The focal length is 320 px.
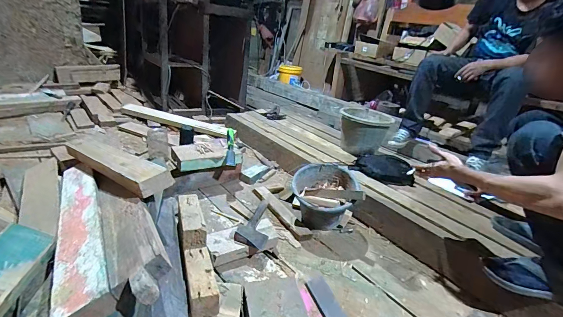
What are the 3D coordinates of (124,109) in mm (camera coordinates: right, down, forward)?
(-942, -290, 1866)

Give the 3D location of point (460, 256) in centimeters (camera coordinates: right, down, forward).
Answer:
(57.9, 31.9, 103.6)

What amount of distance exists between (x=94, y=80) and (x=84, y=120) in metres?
0.607

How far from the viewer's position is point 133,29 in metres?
2.150

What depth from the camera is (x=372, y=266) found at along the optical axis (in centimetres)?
107.7

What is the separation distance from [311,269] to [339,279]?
0.093m

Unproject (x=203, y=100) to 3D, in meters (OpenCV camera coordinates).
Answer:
(-0.514, -0.379, 2.068)

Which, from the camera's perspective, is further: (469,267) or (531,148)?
(469,267)

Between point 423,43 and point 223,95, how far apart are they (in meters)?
1.534

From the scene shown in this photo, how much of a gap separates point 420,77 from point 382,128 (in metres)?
0.457

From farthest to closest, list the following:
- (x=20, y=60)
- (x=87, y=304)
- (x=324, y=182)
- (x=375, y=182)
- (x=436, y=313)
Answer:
(x=20, y=60) > (x=375, y=182) > (x=324, y=182) > (x=436, y=313) > (x=87, y=304)

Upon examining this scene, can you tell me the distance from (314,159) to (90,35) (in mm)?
1701

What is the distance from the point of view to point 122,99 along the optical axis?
197.4 centimetres

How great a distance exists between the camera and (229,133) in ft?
4.693

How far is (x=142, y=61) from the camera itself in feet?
7.407

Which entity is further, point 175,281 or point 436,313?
point 436,313

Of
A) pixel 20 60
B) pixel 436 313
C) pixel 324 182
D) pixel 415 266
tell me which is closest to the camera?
pixel 436 313

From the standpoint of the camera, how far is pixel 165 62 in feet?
6.045

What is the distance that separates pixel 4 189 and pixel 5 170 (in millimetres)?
105

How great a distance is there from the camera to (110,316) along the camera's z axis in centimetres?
55.7

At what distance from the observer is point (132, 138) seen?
1686mm

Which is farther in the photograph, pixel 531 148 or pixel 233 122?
pixel 233 122

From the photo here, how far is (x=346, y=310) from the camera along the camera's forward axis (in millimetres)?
890
